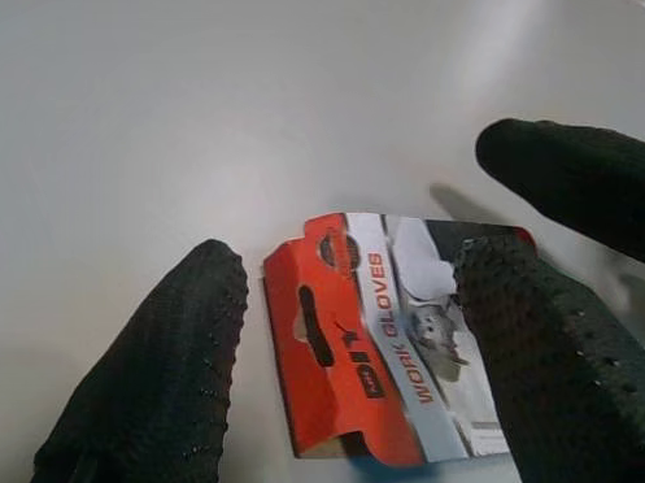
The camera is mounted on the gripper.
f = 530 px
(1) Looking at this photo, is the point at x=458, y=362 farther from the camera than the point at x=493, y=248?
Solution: yes
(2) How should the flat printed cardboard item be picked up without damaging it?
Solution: Grip it gently by its edges so the thin cardboard doesn't bend or tear.
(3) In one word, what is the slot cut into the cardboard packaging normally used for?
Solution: Hanging
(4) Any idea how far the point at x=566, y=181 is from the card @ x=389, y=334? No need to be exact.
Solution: approx 0.08 m
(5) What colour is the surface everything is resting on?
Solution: Pale grey or off-white
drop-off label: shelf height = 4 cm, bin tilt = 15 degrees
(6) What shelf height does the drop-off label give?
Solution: 4 cm
